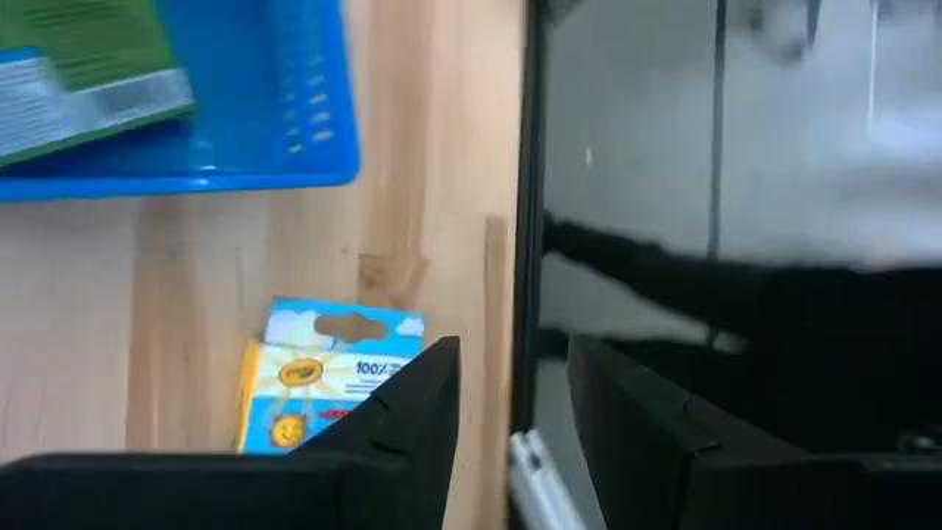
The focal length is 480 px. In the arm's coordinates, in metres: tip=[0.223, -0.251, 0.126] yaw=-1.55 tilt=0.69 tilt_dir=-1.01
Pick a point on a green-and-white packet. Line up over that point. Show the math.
Green-and-white packet: pixel (74, 66)
Spot straight below the gripper: (336, 308)
Offset right in the image ≈ -0.088 m
Offset up in the image ≈ 0.081 m
Image right, in the arm's axes = (cos(yaw), sin(yaw)) = (cos(-1.55), sin(-1.55)) = (0.021, -1.000)
Image up, in the arm's axes = (-sin(yaw), cos(yaw)) = (1.000, 0.021)
Move = offset right × image right + offset up × image up = -0.088 × (0.021, -1.000) + 0.081 × (1.000, 0.021) = (0.079, 0.090) m
Target = tip + move = (0.223, -0.251) + (0.079, 0.090) = (0.302, -0.161) m
Distance to move = √(0.079² + 0.090²) = 0.120 m
Lined up to begin with (within 0.02 m)? 0.120 ≥ 0.02, so no
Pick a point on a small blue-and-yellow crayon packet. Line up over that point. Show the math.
Small blue-and-yellow crayon packet: pixel (320, 377)
Spot straight below the gripper: (336, 308)
Offset right in the image ≈ -0.014 m
Offset up in the image ≈ -0.025 m
Image right, in the arm's axes = (cos(yaw), sin(yaw)) = (cos(-1.55), sin(-1.55)) = (0.021, -1.000)
Image up, in the arm's axes = (-sin(yaw), cos(yaw)) = (1.000, 0.021)
Move = offset right × image right + offset up × image up = -0.014 × (0.021, -1.000) + (-0.025) × (1.000, 0.021) = (-0.025, 0.013) m
Target = tip + move = (0.223, -0.251) + (-0.025, 0.013) = (0.198, -0.238) m
Distance to move = √((-0.025)² + 0.013²) = 0.028 m
Lined up to begin with (within 0.02 m)? 0.028 ≥ 0.02, so no
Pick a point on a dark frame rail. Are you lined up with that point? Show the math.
Dark frame rail: pixel (526, 221)
Spot straight below the gripper: (336, 308)
Offset right in the image ≈ 0.117 m
Offset up in the image ≈ 0.045 m
Image right, in the arm's axes = (cos(yaw), sin(yaw)) = (cos(-1.55), sin(-1.55)) = (0.021, -1.000)
Image up, in the arm's axes = (-sin(yaw), cos(yaw)) = (1.000, 0.021)
Move = offset right × image right + offset up × image up = 0.117 × (0.021, -1.000) + 0.045 × (1.000, 0.021) = (0.047, -0.116) m
Target = tip + move = (0.223, -0.251) + (0.047, -0.116) = (0.270, -0.367) m
Distance to move = √(0.047² + (-0.116)²) = 0.125 m
Lined up (within 0.02 m)? 0.125 ≥ 0.02, so no
